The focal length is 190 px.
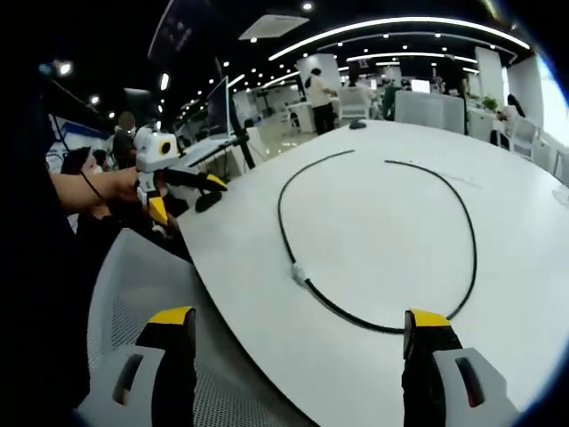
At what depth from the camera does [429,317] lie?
74 mm

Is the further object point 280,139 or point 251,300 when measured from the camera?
point 280,139

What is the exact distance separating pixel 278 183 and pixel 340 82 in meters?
5.826

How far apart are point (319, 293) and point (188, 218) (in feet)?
1.574

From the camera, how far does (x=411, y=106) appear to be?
2.649ft

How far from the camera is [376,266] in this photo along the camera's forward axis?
0.249 metres

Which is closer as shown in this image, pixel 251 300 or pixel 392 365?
pixel 392 365

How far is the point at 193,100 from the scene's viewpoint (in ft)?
13.162

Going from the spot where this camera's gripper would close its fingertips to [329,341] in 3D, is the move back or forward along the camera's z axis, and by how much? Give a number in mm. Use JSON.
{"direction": "forward", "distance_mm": 60}

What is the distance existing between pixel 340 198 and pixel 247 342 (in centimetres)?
33.0

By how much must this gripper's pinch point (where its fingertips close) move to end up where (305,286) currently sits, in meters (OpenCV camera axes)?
(0.014, 0.030, 0.130)

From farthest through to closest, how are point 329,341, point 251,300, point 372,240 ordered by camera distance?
point 372,240, point 251,300, point 329,341

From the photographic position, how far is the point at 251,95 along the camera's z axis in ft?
15.668

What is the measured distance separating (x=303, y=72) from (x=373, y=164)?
5.881 m

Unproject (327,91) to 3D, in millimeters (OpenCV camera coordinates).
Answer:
(625, -2359, 2766)

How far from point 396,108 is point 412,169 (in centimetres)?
79.8

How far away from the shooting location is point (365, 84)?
263.9 centimetres

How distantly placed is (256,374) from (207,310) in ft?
0.460

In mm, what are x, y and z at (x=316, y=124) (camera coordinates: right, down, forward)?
(454, -1921, 3331)

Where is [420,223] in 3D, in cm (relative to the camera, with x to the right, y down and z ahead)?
(22.8, 0.3, 28.3)

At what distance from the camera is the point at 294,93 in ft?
15.991

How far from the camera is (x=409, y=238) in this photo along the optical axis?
10.48 inches

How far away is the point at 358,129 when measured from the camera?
2.803 feet

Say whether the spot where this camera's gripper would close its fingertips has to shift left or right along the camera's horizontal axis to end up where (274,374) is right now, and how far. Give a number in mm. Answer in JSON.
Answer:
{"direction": "left", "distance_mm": 25}

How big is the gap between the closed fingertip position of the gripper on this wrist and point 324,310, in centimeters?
11.3

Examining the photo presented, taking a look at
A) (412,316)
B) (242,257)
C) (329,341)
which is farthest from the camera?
(242,257)
